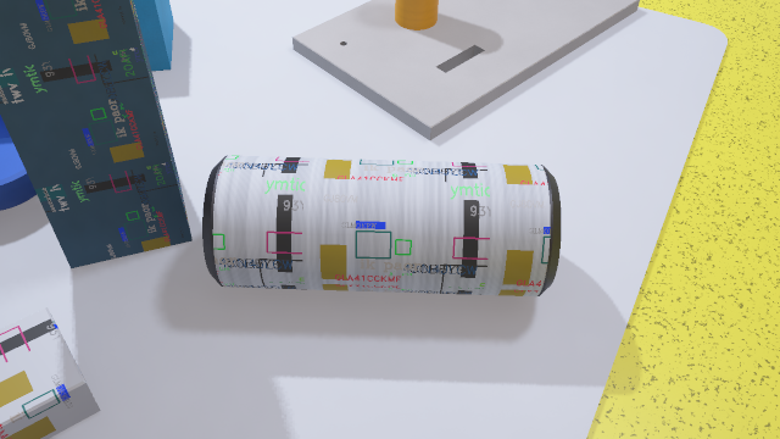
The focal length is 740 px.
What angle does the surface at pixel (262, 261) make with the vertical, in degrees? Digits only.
13
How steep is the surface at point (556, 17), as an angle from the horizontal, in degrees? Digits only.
0
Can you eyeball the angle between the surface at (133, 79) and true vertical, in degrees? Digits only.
0
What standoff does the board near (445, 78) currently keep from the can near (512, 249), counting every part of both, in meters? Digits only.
0.06
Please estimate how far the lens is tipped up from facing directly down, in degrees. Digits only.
44
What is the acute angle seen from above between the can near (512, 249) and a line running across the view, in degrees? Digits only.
1
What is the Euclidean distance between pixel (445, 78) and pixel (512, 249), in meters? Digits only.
0.15
